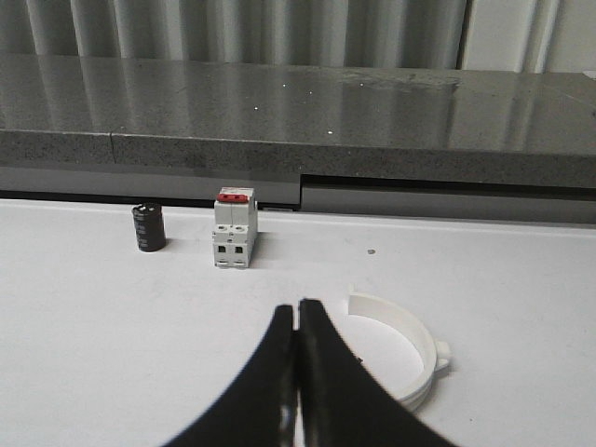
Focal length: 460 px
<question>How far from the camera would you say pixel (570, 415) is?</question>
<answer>32.3 cm</answer>
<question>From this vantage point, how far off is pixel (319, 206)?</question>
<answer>59.9 cm</answer>
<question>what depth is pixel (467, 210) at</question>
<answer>58.9 cm</answer>
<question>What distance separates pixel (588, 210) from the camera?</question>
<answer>57.9 cm</answer>
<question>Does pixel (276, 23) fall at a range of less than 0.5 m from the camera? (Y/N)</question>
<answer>N</answer>
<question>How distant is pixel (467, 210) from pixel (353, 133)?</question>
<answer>17.6 cm</answer>
